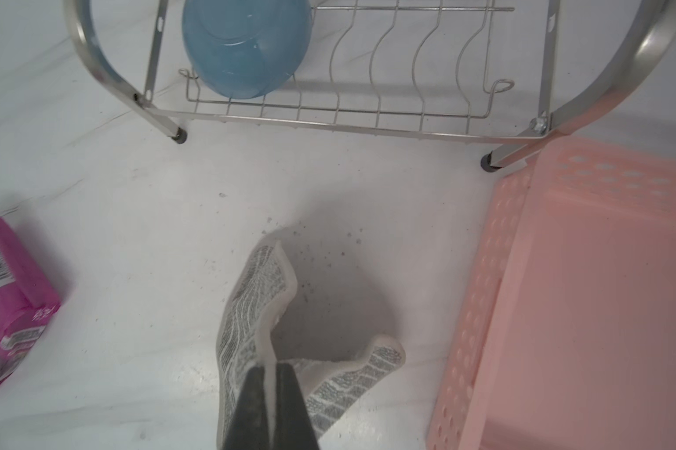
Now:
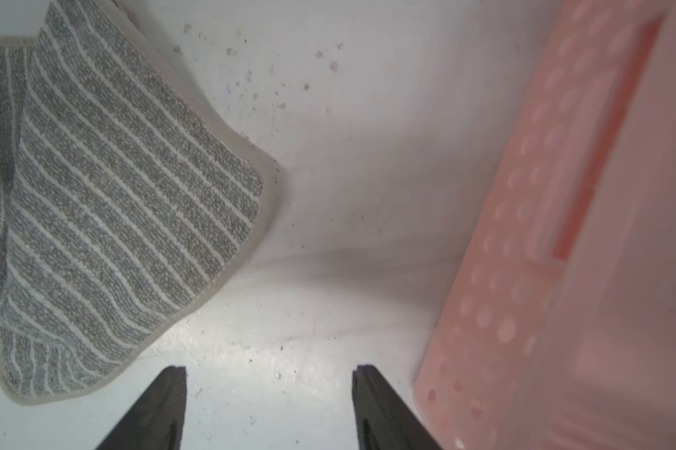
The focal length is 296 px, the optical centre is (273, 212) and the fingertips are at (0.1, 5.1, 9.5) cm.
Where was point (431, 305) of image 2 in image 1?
[433, 388]
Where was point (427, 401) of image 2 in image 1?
out of view
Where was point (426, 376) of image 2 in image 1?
[432, 435]
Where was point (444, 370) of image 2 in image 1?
[440, 432]
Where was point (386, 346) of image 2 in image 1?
[406, 415]
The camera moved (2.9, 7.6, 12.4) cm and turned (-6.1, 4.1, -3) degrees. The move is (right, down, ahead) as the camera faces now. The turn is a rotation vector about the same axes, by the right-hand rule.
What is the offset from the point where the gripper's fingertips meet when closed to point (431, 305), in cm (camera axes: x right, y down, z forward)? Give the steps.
Same point in image 1: (433, 388)
Lens distortion: small, but non-square pixels can throw off triangulation
Depth: about 16.2 cm
Right of the camera: about 8.7 cm
Down from the camera: about 4.7 cm
Offset = (right, down, depth) - fingertips = (8.7, 4.7, 16.2) - (0.1, 5.1, 9.5) = (8.6, -0.4, 6.7) cm
Between the fingers? no
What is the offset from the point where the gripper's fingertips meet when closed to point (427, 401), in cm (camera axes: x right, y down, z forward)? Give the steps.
Same point in image 1: out of view, so can't triangulate
Depth: about 14.0 cm
Right of the camera: about 7.3 cm
Down from the camera: about 8.3 cm
Offset = (right, down, depth) - fingertips = (7.3, 8.3, 14.0) - (0.1, 5.1, 9.5) = (7.2, 3.2, 4.5) cm
Between the fingers? no
